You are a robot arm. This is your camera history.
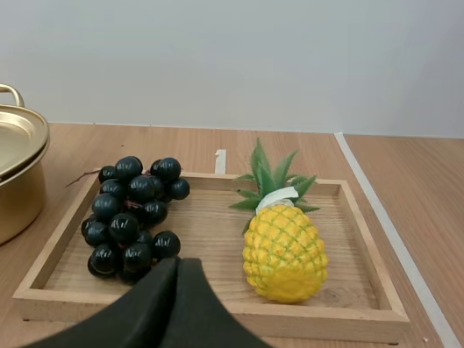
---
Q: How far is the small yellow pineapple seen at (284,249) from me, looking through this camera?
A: Approx. 216 mm.
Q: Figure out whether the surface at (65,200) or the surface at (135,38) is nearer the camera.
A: The surface at (65,200).
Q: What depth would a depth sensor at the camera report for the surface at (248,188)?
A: Approx. 349 mm.
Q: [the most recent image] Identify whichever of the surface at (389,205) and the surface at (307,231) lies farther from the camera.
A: The surface at (389,205).
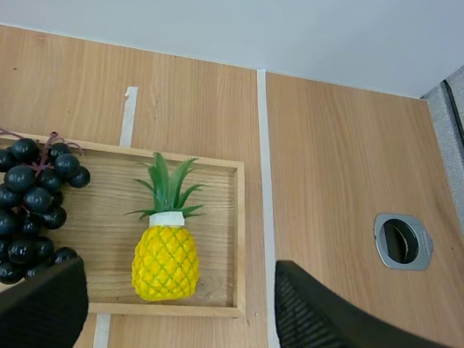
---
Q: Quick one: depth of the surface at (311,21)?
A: Approx. 396 mm.
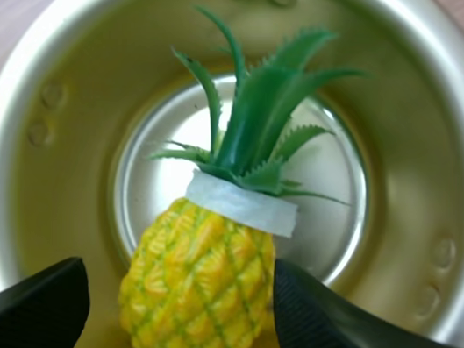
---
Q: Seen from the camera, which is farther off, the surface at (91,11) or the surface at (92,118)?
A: The surface at (92,118).
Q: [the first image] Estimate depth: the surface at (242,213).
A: Approx. 325 mm.
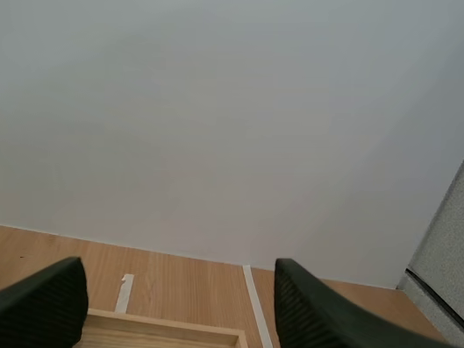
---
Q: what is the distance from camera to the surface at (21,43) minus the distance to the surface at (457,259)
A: Approx. -112 mm.
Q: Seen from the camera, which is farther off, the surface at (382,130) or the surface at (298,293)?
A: The surface at (382,130).
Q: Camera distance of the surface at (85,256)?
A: Approx. 428 mm.
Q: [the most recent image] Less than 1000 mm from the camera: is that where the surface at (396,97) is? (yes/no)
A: Yes.
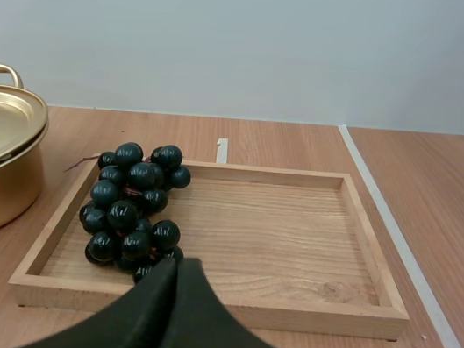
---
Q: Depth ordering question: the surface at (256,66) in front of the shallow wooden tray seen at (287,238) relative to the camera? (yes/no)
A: No.
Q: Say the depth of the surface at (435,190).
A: Approx. 376 mm.
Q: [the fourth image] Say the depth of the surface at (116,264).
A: Approx. 431 mm.
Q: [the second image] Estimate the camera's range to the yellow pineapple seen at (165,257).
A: Approx. 276 mm.
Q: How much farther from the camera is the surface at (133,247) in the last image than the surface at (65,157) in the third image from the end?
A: 79 mm.
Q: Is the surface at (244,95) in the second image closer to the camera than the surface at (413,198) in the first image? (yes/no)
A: No.
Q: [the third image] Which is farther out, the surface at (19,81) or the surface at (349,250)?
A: The surface at (349,250).
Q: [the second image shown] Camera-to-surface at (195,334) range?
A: Approx. 320 mm.
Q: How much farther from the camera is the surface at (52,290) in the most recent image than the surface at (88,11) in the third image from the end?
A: 105 mm.
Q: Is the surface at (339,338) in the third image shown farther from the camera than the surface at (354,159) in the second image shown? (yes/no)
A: No.
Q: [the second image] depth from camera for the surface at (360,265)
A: Approx. 397 mm.
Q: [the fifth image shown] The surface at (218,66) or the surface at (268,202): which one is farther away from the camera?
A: The surface at (218,66).
